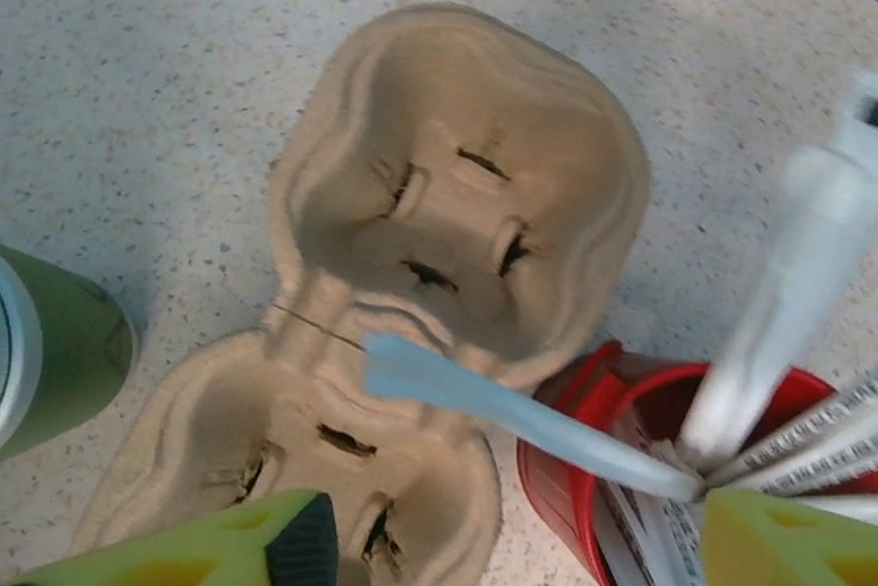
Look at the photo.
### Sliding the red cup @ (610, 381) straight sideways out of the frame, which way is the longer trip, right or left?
Left.

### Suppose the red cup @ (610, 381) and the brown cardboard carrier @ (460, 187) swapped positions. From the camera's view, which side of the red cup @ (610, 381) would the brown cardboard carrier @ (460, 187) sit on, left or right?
Right.

